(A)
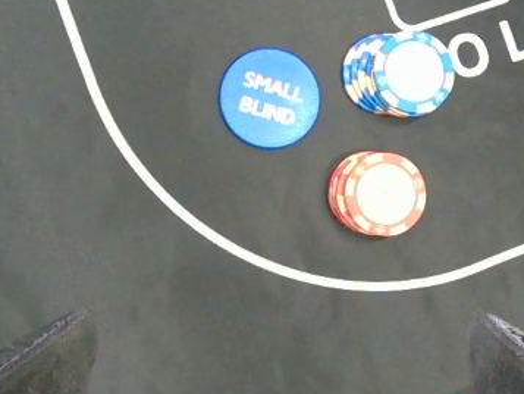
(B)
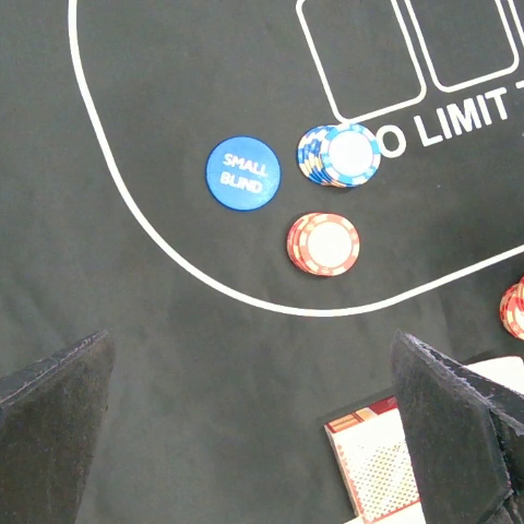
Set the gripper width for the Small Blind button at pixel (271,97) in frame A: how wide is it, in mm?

Roughly 49 mm

